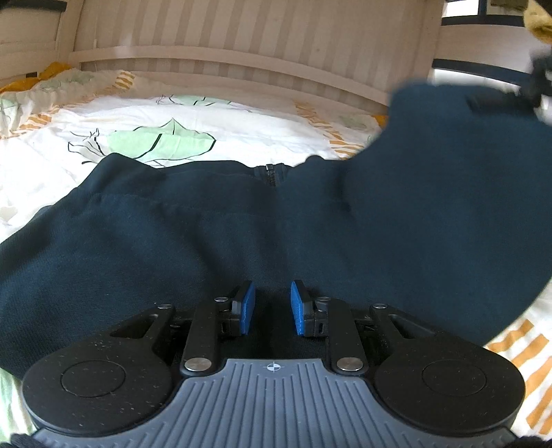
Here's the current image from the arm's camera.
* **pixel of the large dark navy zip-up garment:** column 207, row 221
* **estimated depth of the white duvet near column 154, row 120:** 52.3 centimetres
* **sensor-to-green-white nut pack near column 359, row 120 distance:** Not in this picture
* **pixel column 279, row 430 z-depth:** 4.0 centimetres
